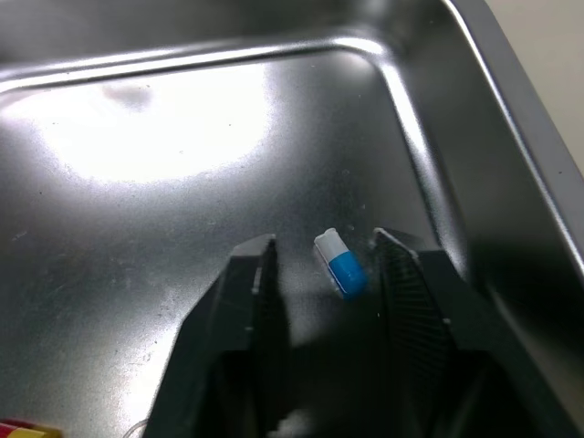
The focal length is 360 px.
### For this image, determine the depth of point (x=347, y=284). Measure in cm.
9.8

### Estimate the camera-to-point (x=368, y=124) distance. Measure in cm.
12.1

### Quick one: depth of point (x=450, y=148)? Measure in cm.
10.4

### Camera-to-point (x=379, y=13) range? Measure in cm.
12.4

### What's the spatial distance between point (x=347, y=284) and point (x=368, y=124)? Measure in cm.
5.6

